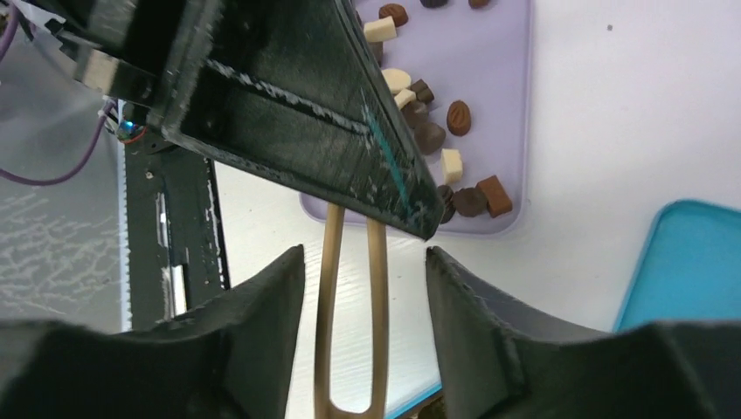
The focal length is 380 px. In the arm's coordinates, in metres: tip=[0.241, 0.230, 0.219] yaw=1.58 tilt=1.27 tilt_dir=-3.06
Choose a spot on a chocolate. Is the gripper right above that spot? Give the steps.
Chocolate: at (428, 133)
Spot straight below the gripper: (364, 253)
Error right in the image ≈ 0.021 m
Error up in the image ≈ 0.167 m
Image right, in the arm's axes = (cos(yaw), sin(yaw)) = (cos(1.58), sin(1.58)) = (-0.009, 1.000)
Image up, in the arm's axes = (-sin(yaw), cos(yaw)) = (-1.000, -0.009)
Move = error right * image right + error up * image up = 0.021 * (-0.009, 1.000) + 0.167 * (-1.000, -0.009) = (-0.167, 0.019) m
Goal = tip + move = (0.241, 0.230) + (-0.167, 0.019) = (0.074, 0.249) m
Length of the move = sqrt((-0.167)^2 + 0.019^2) = 0.168 m
Lined up (within 0.02 m)? 0.168 >= 0.02, so no
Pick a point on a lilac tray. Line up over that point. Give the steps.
Lilac tray: at (459, 47)
Spot straight below the gripper: (364, 253)
Error right in the image ≈ 0.060 m
Error up in the image ≈ 0.279 m
Image right, in the arm's axes = (cos(yaw), sin(yaw)) = (cos(1.58), sin(1.58)) = (-0.009, 1.000)
Image up, in the arm's axes = (-sin(yaw), cos(yaw)) = (-1.000, -0.009)
Move = error right * image right + error up * image up = 0.060 * (-0.009, 1.000) + 0.279 * (-1.000, -0.009) = (-0.280, 0.057) m
Goal = tip + move = (0.241, 0.230) + (-0.280, 0.057) = (-0.039, 0.287) m
Length of the move = sqrt((-0.280)^2 + 0.057^2) = 0.286 m
Already lined up (within 0.02 m)? 0.286 >= 0.02, so no
